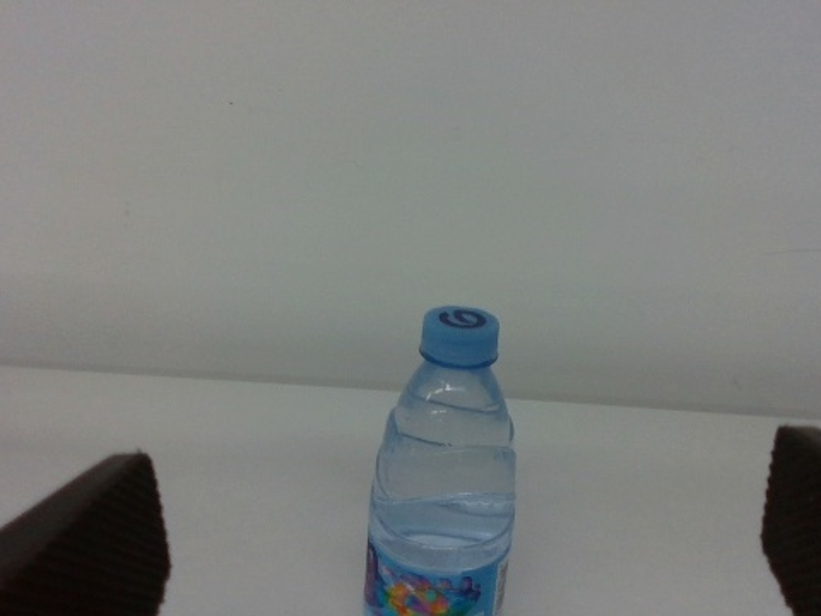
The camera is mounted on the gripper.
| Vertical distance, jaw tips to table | 9 inches |
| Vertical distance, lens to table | 11 inches |
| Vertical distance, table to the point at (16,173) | 5 inches |
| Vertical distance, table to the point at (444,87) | 9 inches |
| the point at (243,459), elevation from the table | 0 inches |
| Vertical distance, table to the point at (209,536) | 0 inches |
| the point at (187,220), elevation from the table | 4 inches |
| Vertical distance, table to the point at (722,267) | 4 inches |
